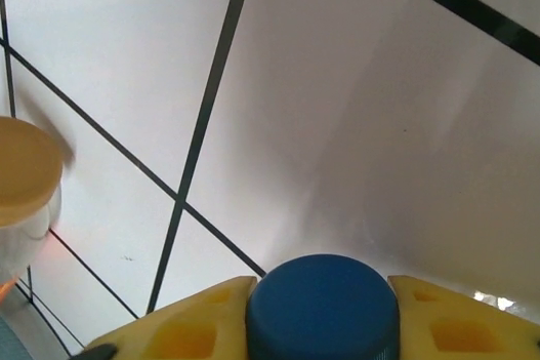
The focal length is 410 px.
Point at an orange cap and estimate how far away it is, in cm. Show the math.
Position in the image: (16, 171)
Edge pixels: (24, 121), (24, 218)
Size in the image = 218 - 121 = 97 px
Physical size ~ 3.7 cm
Distance = focal length * physical size / size in the image = 410 * 3.7 / 97 = 15.6 cm
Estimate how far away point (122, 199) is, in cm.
16.1
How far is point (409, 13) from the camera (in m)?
0.076
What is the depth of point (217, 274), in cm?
14.6
